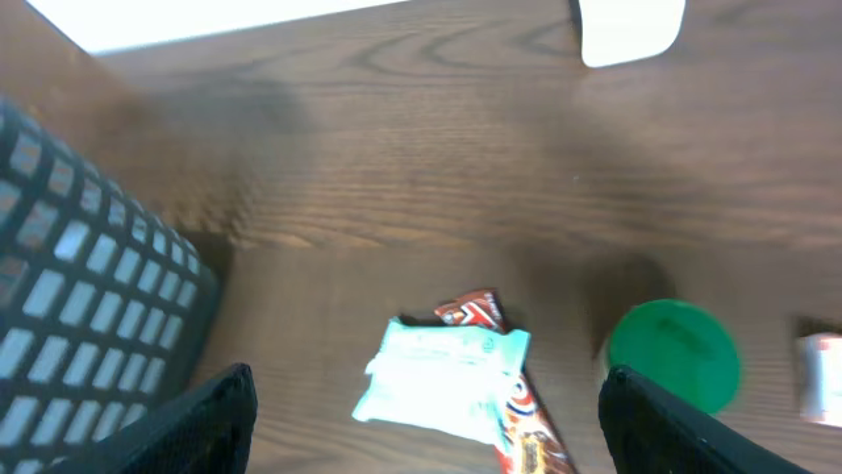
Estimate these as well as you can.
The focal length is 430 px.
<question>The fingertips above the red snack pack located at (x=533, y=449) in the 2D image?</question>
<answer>Yes</answer>
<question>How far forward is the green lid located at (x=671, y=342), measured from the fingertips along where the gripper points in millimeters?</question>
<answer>119 millimeters</answer>
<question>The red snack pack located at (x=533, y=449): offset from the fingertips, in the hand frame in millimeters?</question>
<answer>Right 76 millimeters, down 187 millimeters and forward 127 millimeters</answer>
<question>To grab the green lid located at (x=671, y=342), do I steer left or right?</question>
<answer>Right</answer>
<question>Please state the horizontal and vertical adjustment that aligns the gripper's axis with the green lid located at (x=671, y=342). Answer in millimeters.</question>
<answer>Right 141 millimeters and down 87 millimeters</answer>
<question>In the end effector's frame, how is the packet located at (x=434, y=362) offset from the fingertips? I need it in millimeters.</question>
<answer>Right 8 millimeters, down 146 millimeters and forward 167 millimeters</answer>
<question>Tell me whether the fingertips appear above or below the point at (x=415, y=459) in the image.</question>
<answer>Above</answer>
